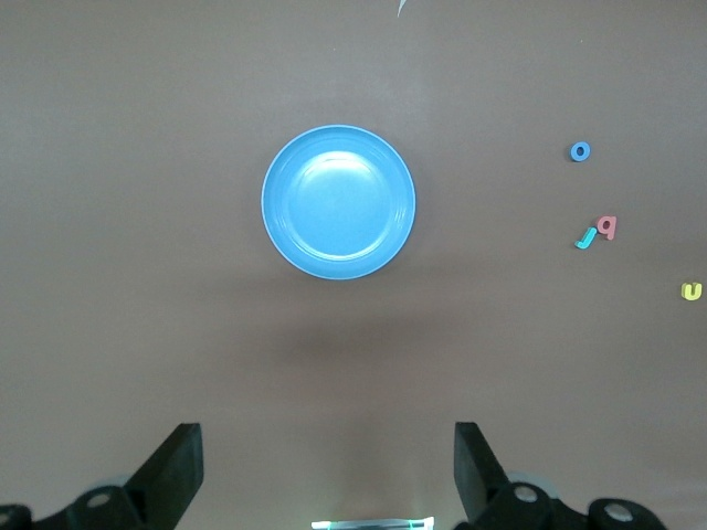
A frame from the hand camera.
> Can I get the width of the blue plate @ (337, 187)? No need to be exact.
I'd put it at 20 centimetres.
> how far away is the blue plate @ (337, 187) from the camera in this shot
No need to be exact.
Roughly 56 centimetres.
